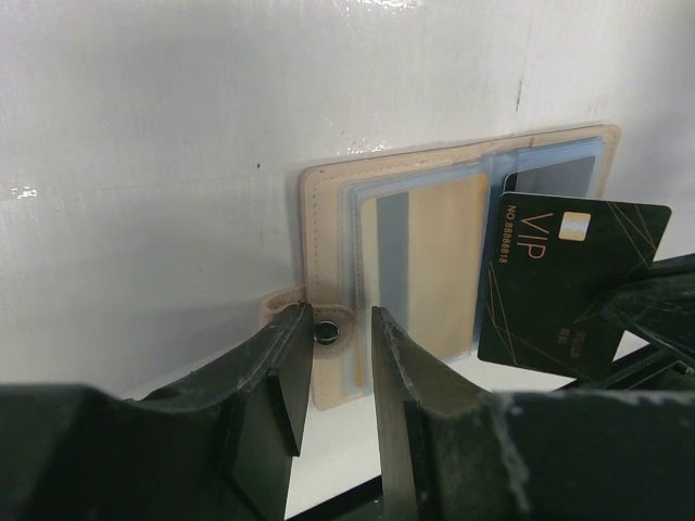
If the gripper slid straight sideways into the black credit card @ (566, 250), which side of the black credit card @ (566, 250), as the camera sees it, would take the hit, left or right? Left
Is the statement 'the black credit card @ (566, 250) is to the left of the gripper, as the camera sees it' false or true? False
